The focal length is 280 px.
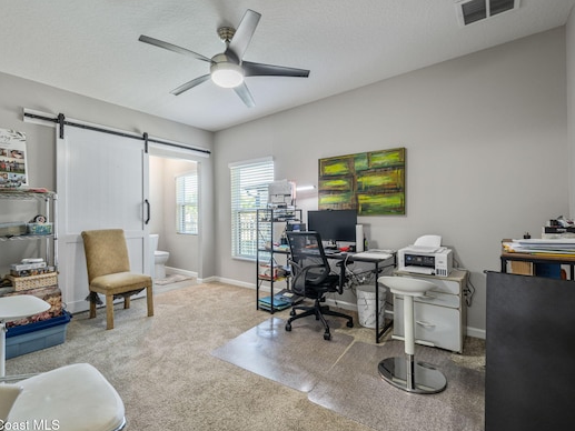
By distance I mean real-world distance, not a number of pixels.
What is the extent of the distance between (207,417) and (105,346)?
4.84ft

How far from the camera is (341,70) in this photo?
121 inches

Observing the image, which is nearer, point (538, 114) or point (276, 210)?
point (538, 114)

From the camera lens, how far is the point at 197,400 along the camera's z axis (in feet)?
6.17

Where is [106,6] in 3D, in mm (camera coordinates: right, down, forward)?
(-1331, -1536, 1924)

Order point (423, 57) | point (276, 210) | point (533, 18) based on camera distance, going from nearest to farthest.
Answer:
point (533, 18) < point (423, 57) < point (276, 210)

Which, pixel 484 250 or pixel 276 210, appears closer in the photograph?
pixel 484 250

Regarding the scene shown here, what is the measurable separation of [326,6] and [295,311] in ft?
9.82

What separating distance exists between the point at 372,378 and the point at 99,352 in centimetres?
233

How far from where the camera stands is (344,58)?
9.24 ft

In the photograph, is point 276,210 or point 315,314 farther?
point 276,210

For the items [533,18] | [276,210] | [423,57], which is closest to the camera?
[533,18]

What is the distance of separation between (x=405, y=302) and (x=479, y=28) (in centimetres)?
235

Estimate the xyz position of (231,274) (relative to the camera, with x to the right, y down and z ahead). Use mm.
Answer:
(-989, 1026, 4865)

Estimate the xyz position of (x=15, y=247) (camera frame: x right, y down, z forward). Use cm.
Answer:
(-298, 34, 284)

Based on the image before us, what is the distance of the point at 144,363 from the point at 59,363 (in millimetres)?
711

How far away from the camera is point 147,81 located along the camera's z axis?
3.06 m

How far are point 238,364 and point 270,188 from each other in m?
2.17

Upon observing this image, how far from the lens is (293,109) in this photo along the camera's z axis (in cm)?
410

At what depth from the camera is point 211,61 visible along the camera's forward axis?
216 cm

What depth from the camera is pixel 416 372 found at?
228cm

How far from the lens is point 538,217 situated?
265cm

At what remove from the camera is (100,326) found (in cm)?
300
